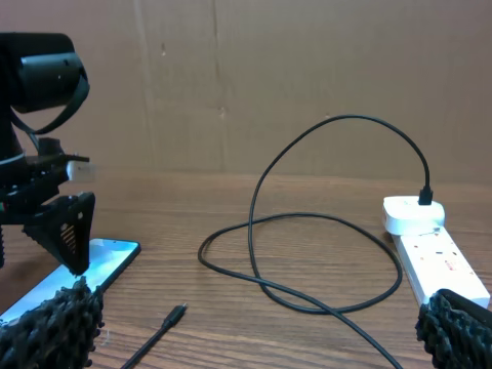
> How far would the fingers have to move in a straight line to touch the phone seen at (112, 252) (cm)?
Distance is 37 cm.
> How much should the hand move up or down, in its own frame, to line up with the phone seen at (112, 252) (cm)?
The gripper should go 18 cm down.
